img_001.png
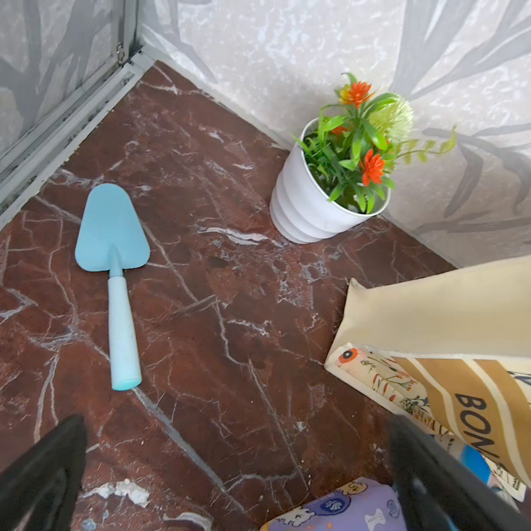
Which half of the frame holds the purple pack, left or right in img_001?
Right
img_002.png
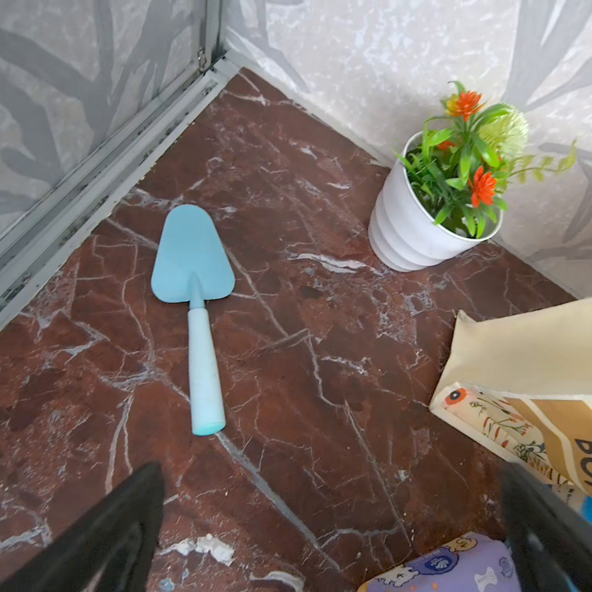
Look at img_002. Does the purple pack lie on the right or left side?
Right
